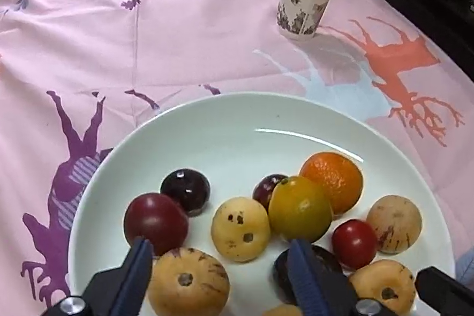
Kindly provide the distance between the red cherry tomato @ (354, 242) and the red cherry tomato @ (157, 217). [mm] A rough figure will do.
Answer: 124
